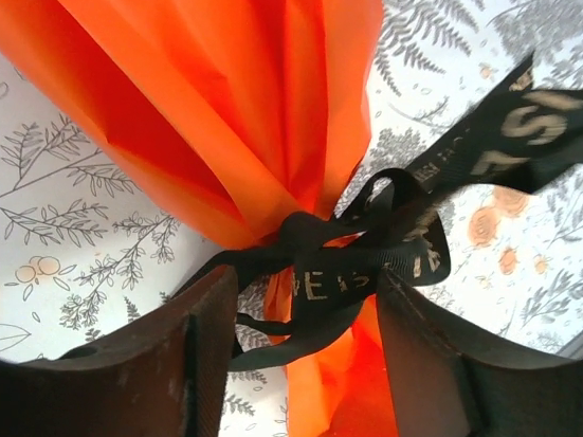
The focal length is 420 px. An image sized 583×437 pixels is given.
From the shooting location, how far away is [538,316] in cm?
33.5

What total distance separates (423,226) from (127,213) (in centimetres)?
15.4

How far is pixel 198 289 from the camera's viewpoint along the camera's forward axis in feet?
0.40

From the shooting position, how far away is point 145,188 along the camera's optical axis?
0.582ft

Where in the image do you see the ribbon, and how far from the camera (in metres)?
(332, 283), 0.147 metres

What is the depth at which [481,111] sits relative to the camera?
102mm

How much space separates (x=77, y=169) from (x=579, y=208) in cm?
38.4

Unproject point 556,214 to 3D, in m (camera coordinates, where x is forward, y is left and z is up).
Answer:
(0.340, -0.222, 0.003)

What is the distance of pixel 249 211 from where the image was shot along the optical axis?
0.17 metres

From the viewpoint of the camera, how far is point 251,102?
17.9 centimetres

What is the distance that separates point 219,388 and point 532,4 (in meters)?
0.37

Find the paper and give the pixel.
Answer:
(211, 96)

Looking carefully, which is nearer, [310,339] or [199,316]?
[199,316]

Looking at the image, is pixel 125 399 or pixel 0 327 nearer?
pixel 125 399

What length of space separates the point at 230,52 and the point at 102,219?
109mm

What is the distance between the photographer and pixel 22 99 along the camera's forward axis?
0.656 ft

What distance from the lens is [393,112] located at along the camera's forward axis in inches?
10.92

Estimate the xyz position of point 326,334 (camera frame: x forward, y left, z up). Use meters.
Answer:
(0.159, -0.014, -0.045)

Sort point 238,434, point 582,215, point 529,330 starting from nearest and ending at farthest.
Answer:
point 238,434 < point 529,330 < point 582,215
